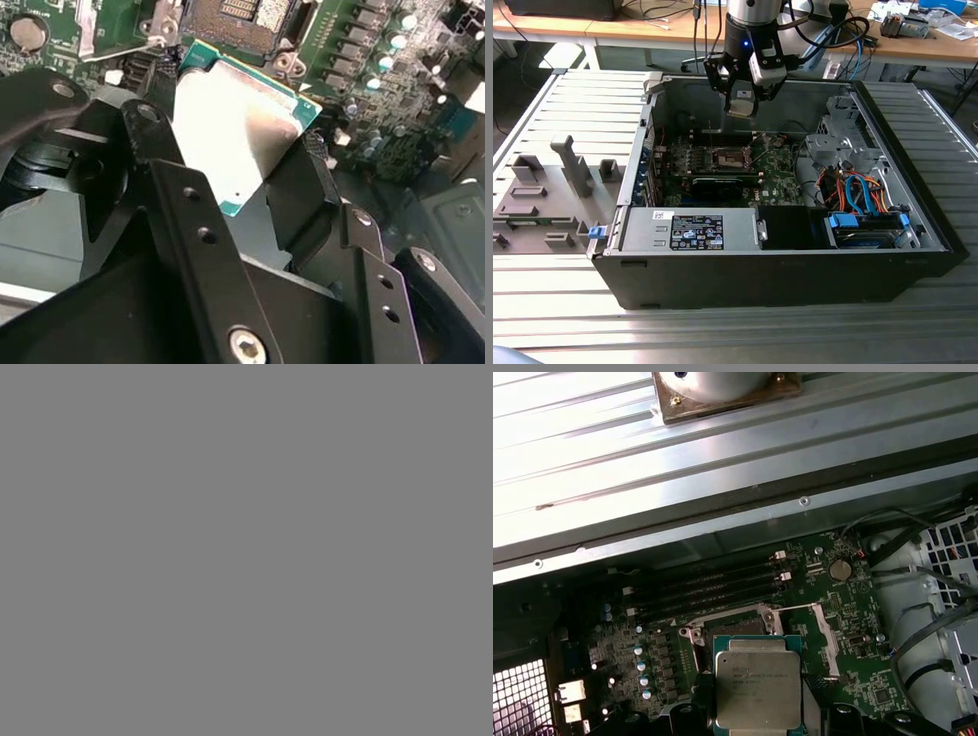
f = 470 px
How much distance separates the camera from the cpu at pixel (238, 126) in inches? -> 5.6 inches
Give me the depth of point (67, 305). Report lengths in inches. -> 2.6 inches
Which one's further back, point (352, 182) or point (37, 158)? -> point (352, 182)
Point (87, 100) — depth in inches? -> 4.1 inches
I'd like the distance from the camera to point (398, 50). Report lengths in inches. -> 11.1 inches
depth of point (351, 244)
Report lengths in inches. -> 4.4 inches
